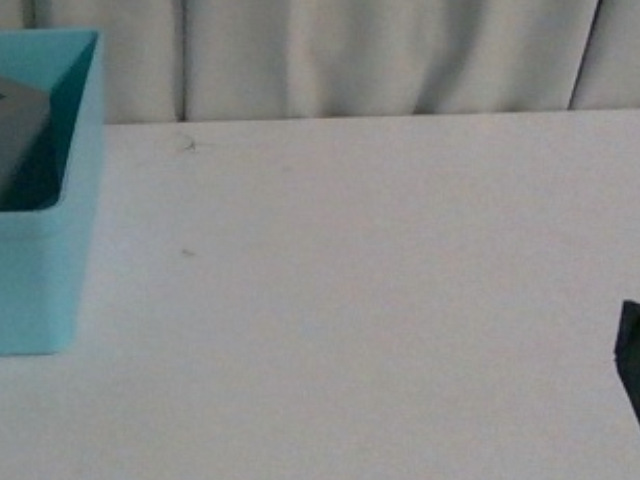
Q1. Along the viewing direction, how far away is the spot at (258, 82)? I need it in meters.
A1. 0.670 meters

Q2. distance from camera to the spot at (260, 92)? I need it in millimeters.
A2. 677 millimeters

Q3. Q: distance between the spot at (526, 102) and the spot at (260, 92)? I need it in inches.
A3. 8.8 inches

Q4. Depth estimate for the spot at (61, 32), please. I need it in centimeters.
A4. 57.2 centimeters

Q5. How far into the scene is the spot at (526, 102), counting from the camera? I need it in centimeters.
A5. 71.9 centimeters

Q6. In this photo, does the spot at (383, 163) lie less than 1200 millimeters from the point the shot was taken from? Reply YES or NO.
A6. YES

